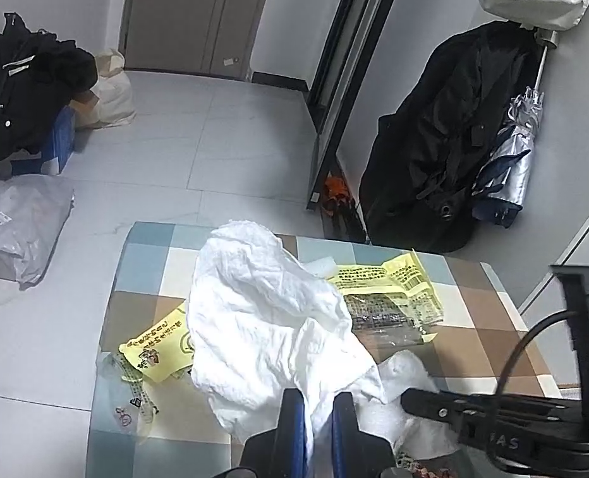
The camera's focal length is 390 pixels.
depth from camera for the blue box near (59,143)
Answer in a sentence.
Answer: The blue box near (59,143) lies at roughly 1.114 m from the camera.
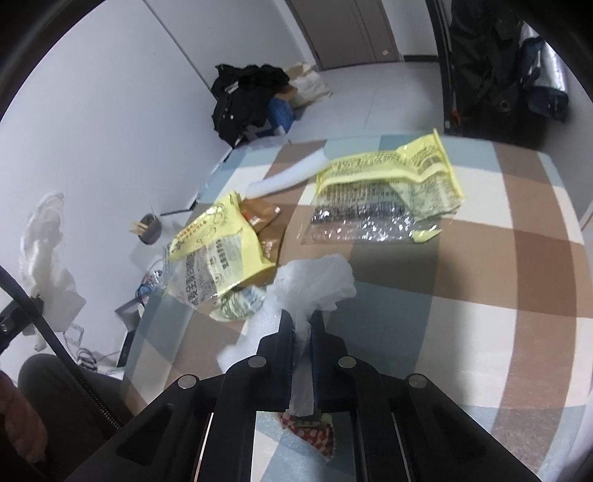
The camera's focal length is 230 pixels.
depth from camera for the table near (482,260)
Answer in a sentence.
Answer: The table near (482,260) lies at roughly 0.120 m from the camera.
